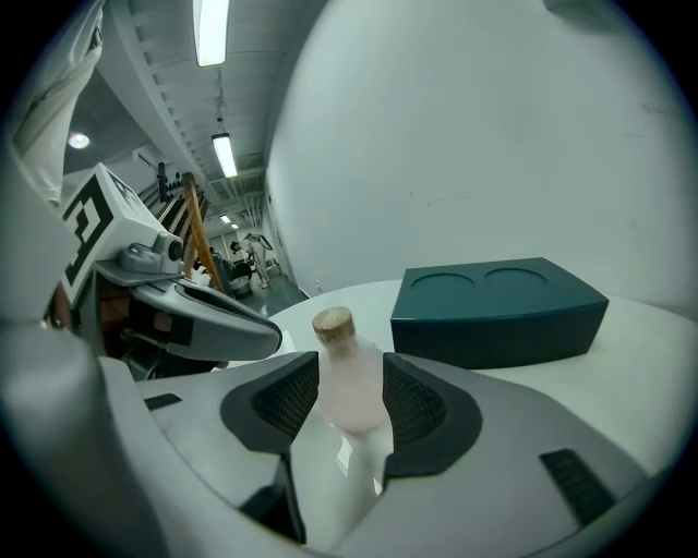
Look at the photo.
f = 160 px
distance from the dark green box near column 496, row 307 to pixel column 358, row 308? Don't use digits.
twenty-six centimetres
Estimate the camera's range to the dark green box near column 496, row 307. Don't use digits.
fourteen centimetres
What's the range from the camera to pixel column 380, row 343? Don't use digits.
twenty-four centimetres
